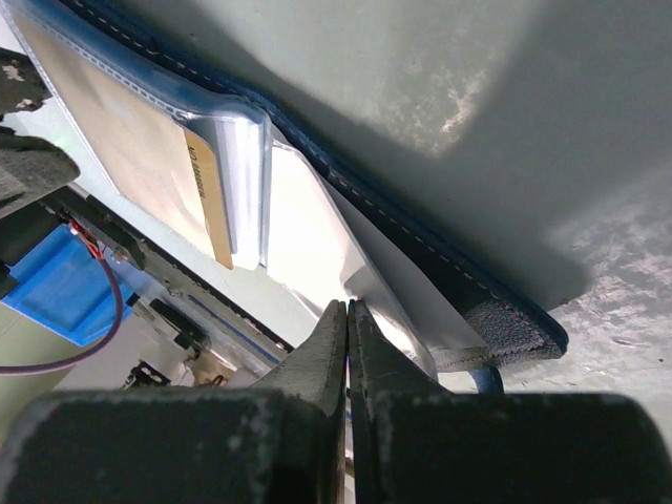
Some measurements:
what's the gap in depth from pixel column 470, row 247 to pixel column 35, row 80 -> approximately 32 mm
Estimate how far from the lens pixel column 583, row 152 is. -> approximately 59 mm
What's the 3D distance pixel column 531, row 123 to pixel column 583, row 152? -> approximately 8 mm
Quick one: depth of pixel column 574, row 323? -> approximately 91 mm
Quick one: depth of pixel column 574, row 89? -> approximately 53 mm
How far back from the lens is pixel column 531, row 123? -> approximately 61 mm
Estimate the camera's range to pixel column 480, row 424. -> approximately 32 mm
